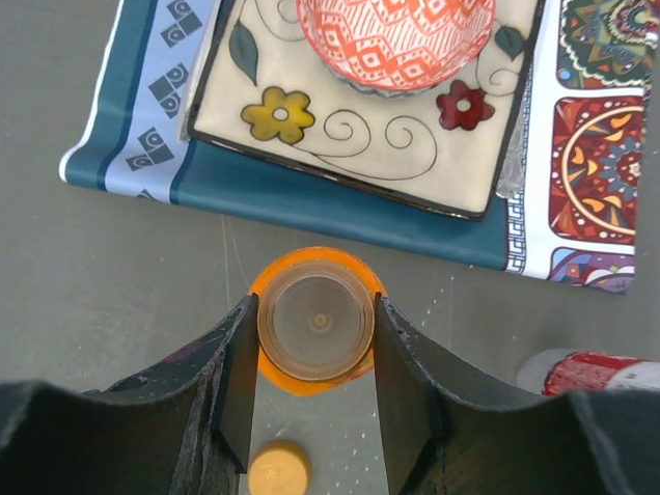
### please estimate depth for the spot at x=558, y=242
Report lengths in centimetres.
Close to 28.0 centimetres.

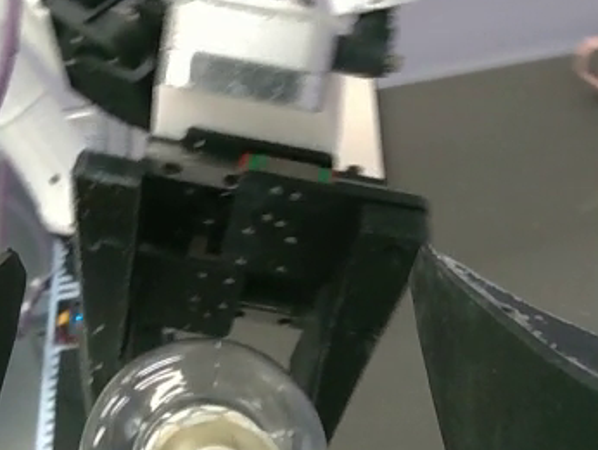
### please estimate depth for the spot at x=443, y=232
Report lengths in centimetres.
Close to 71.2 centimetres.

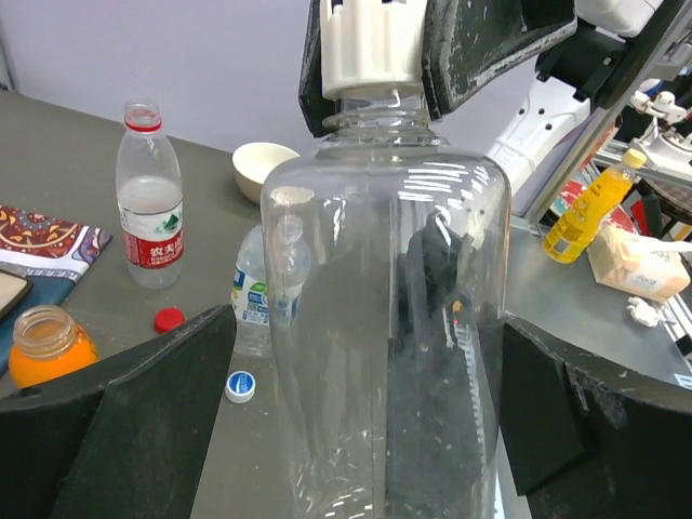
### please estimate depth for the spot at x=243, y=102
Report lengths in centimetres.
Close to 74.3 centimetres.

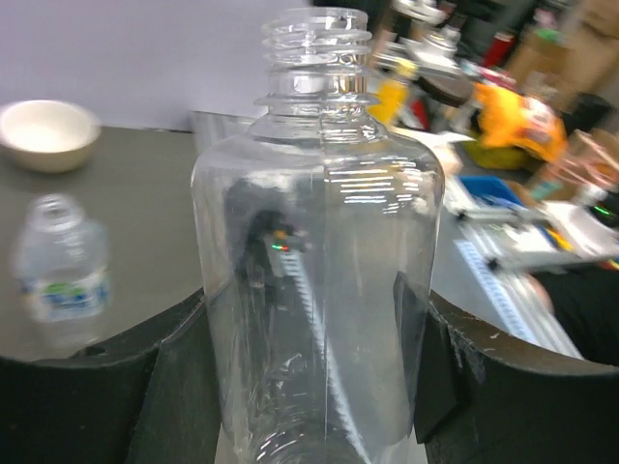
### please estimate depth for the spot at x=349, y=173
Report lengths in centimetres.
Close to 7.7 centimetres.

